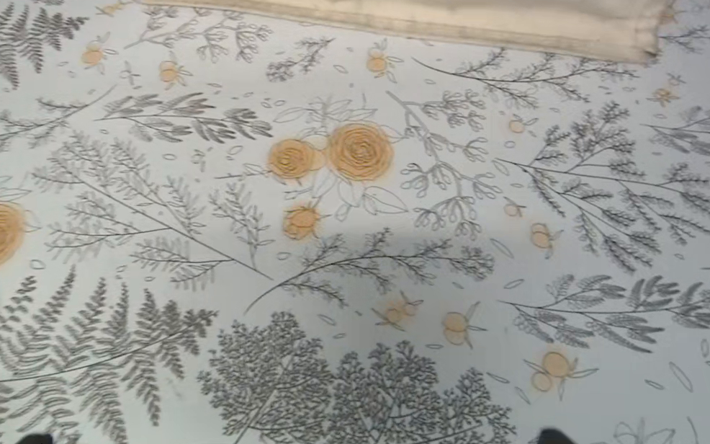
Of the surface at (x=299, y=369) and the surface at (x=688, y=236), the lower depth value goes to the surface at (x=299, y=369).
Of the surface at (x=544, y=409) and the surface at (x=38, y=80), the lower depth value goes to the surface at (x=544, y=409).
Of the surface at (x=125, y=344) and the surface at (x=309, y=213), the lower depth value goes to the surface at (x=125, y=344).
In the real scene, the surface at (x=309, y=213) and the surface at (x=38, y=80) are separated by 20.8 centimetres, point to point.
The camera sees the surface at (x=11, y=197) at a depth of 25.8 centimetres.
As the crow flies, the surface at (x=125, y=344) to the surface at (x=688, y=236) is 29.8 centimetres.
